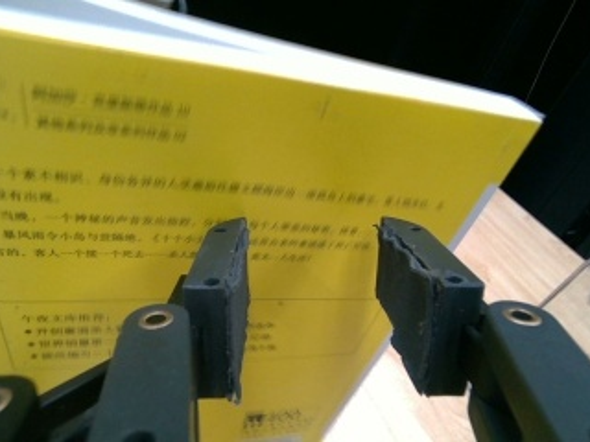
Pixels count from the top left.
Please compute the straight-line distance between the surface at (424, 407) and the yellow back cover at (168, 139). -> Roughly 26.9 centimetres.
How far is the yellow back cover at (168, 139) from where the picture was taken? -> Roughly 10.1 centimetres.
camera to the surface at (41, 218) distance pls -> Roughly 10.7 centimetres.
Measured from the camera, is the surface at (557, 93) farther than the surface at (424, 407)? -> Yes.
In the actual world, the surface at (118, 150) is how far from the surface at (557, 93)? -> Roughly 156.5 centimetres.
I want to know how far the surface at (432, 196) is from the camera. -> Roughly 13.4 centimetres.
Estimate depth: the surface at (129, 39). -> Roughly 8.9 centimetres.
